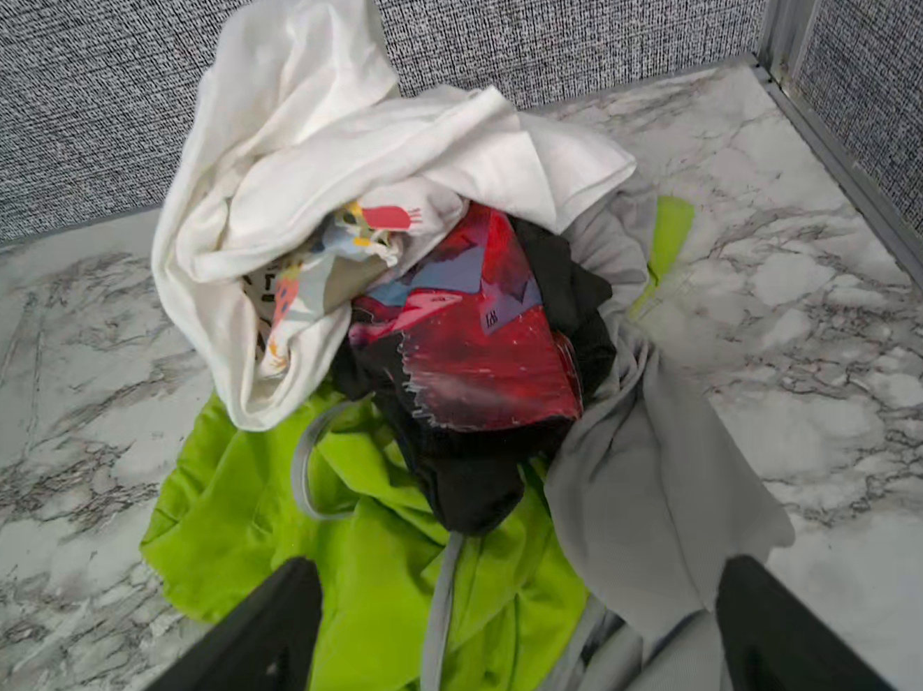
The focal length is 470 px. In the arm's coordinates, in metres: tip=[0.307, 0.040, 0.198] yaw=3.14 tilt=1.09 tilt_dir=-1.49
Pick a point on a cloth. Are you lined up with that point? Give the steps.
Cloth: pixel (309, 138)
Spot straight below the gripper: (570, 637)
Offset right in the image ~ -0.100 m
Offset up in the image ~ 0.181 m
Image right, in the arm's axes = (cos(yaw), sin(yaw)) = (cos(3.14), sin(3.14)) = (-1.000, 0.002)
Image up, in the arm's axes = (-sin(yaw), cos(yaw)) = (-0.002, -1.000)
Move = offset right * image right + offset up * image up = -0.100 * (-1.000, 0.002) + 0.181 * (-0.002, -1.000) = (0.100, -0.181) m
Target = tip + move = (0.307, 0.040) + (0.100, -0.181) = (0.407, -0.141) m
Distance to move = sqrt(0.100**2 + (-0.181)**2) = 0.207 m
Lined up (within 0.02 m)? 0.207 >= 0.02, so no
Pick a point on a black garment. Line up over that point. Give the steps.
Black garment: pixel (463, 464)
Spot straight below the gripper: (570, 637)
Offset right in the image ~ -0.040 m
Offset up in the image ~ 0.060 m
Image right, in the arm's axes = (cos(yaw), sin(yaw)) = (cos(3.14), sin(3.14)) = (-1.000, 0.002)
Image up, in the arm's axes = (-sin(yaw), cos(yaw)) = (-0.002, -1.000)
Move = offset right * image right + offset up * image up = -0.040 * (-1.000, 0.002) + 0.060 * (-0.002, -1.000) = (0.040, -0.060) m
Target = tip + move = (0.307, 0.040) + (0.040, -0.060) = (0.347, -0.020) m
Distance to move = sqrt(0.040**2 + (-0.060)**2) = 0.072 m
Lined up before moving (within 0.02 m)? 0.072 >= 0.02, so no
